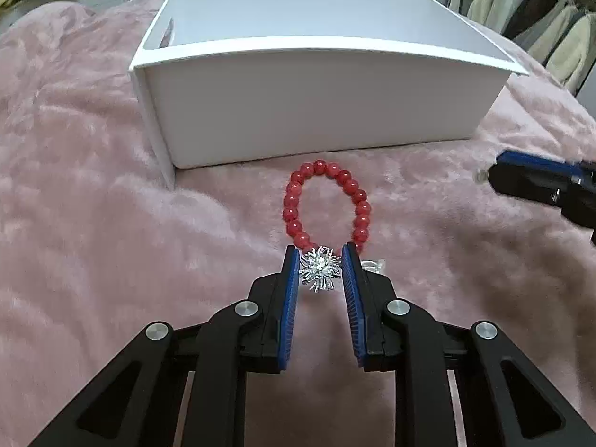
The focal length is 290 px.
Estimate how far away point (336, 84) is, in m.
0.17
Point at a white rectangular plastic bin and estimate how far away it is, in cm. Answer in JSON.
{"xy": [313, 101], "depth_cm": 17.7}
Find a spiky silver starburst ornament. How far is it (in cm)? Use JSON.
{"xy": [321, 270], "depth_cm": 12.9}
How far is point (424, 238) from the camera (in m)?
0.19
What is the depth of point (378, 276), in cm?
9.5
